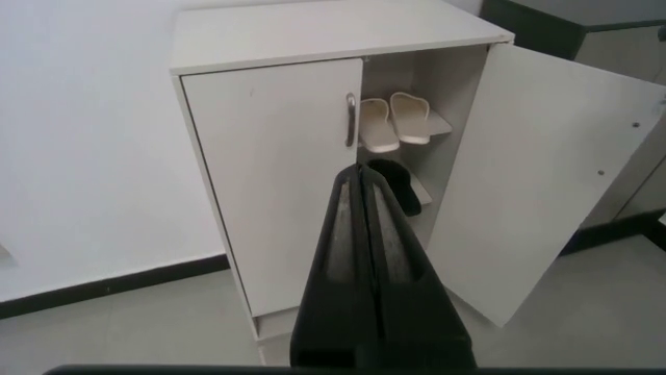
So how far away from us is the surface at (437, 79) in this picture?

The surface at (437, 79) is at a depth of 78.8 centimeters.

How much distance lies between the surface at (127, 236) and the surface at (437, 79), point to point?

distance from the surface at (127, 236) to the surface at (437, 79) is roughly 93.6 centimeters

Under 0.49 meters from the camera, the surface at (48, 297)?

No

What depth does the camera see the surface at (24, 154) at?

In this image, the depth of the surface at (24, 154) is roughly 74.0 centimeters.

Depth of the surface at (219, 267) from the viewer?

The estimated depth of the surface at (219, 267) from the camera is 114.7 centimeters.

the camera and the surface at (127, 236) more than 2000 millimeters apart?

No

